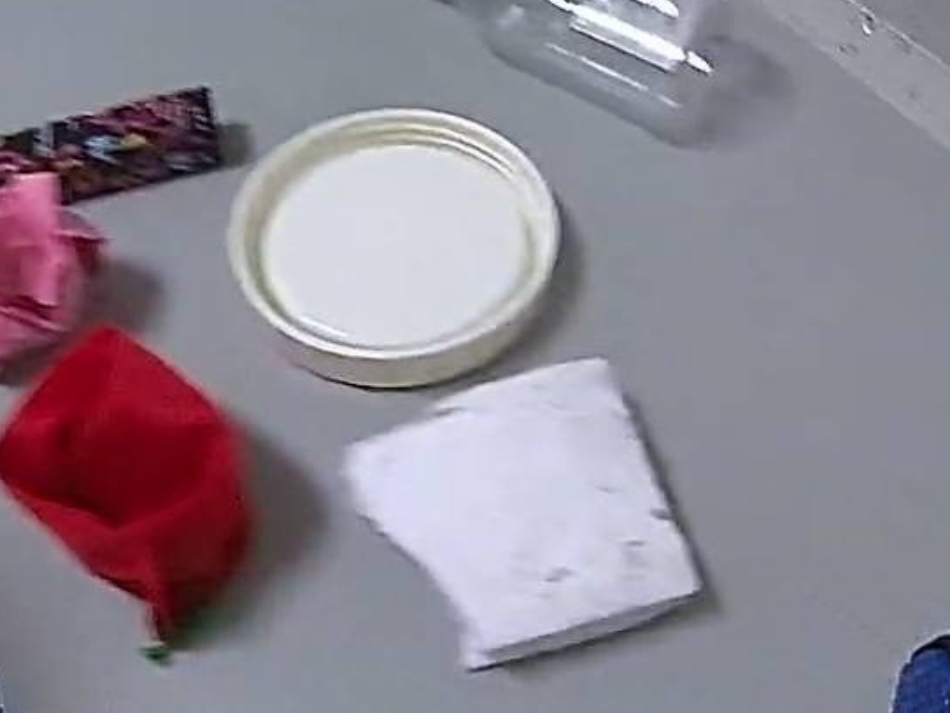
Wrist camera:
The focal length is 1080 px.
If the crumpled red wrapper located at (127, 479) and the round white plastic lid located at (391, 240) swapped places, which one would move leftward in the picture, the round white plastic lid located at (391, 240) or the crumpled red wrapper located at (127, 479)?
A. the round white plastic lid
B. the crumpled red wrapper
A
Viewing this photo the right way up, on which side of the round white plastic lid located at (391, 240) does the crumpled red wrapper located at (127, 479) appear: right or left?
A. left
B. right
A
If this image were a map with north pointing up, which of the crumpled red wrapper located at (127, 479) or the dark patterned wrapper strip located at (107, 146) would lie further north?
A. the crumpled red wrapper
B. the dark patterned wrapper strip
B
